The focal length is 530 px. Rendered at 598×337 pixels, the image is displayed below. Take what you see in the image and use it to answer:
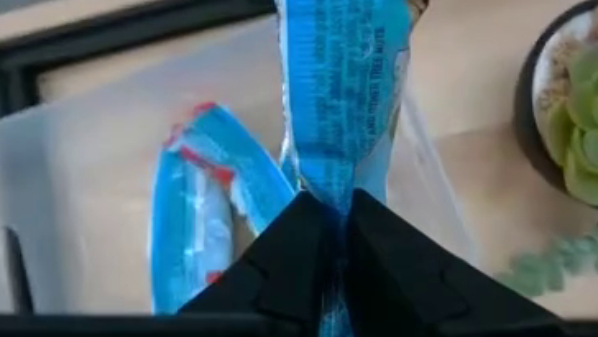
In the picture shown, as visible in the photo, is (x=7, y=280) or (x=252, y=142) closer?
(x=252, y=142)

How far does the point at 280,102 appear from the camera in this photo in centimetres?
30.9

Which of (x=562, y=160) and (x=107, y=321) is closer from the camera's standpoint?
(x=107, y=321)

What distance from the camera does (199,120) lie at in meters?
0.262

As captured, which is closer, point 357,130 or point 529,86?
point 357,130

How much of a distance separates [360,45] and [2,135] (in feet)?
0.885

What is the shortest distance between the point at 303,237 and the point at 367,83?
0.107ft

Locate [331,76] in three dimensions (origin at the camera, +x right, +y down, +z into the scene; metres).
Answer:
(0.006, -0.017, 0.097)

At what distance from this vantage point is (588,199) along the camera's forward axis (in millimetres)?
222

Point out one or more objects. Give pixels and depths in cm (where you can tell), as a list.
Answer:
- clear bin [86, 178]
- blue red-ended granola bar [344, 36]: 9.6 cm

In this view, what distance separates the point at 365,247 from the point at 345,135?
2.4 centimetres

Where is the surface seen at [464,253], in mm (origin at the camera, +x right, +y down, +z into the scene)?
(88, 45, 290)

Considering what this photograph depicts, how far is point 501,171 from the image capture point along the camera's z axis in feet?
0.970

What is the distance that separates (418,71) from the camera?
0.307 m

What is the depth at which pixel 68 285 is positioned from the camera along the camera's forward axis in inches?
12.11

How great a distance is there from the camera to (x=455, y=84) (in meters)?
0.303

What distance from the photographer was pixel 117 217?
0.312m

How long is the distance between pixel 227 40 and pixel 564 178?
0.193 metres
